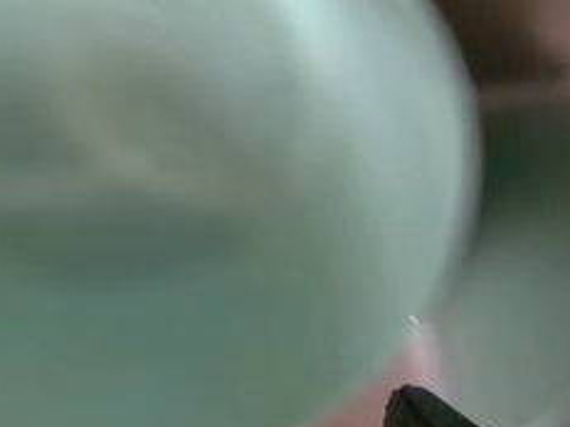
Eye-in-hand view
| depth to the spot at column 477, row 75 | 19.7 cm |
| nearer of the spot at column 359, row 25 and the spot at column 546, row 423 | the spot at column 546, row 423 |
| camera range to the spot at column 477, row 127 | 20.0 cm |
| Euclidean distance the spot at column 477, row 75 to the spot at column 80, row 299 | 10.7 cm |
